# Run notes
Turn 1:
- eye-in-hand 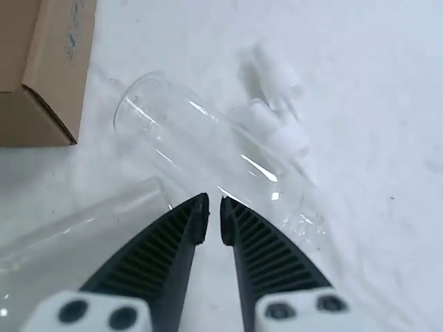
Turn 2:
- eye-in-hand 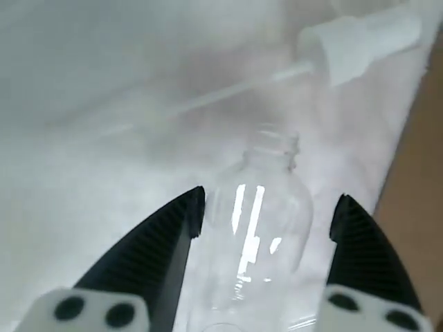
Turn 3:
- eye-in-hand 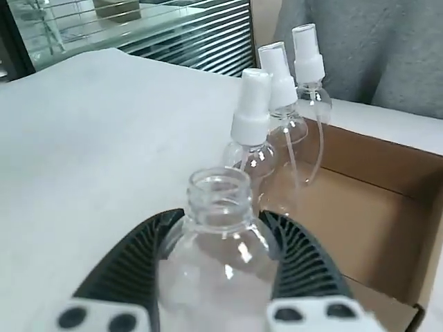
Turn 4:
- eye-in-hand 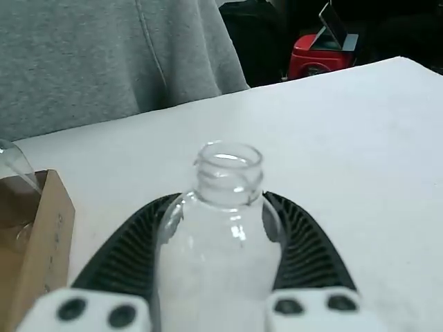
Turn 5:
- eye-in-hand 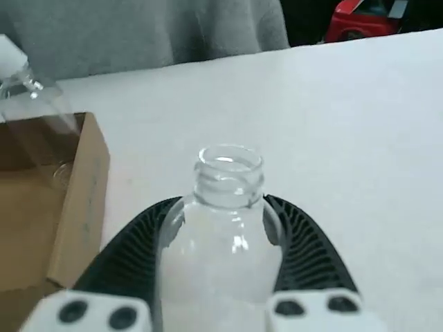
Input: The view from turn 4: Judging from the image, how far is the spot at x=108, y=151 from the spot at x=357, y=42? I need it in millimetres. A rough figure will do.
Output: 1684 mm.
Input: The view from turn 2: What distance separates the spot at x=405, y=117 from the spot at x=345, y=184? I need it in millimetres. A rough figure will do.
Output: 42 mm.
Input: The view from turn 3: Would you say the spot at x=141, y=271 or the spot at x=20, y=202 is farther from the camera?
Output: The spot at x=20, y=202.
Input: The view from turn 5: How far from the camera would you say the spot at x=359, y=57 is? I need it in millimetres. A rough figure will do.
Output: 438 mm.
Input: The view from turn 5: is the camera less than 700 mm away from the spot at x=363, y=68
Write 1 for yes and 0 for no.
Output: 1
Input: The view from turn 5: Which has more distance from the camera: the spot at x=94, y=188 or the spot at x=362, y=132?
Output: The spot at x=362, y=132.
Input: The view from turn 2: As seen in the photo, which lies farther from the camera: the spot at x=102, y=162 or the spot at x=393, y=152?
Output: The spot at x=393, y=152.
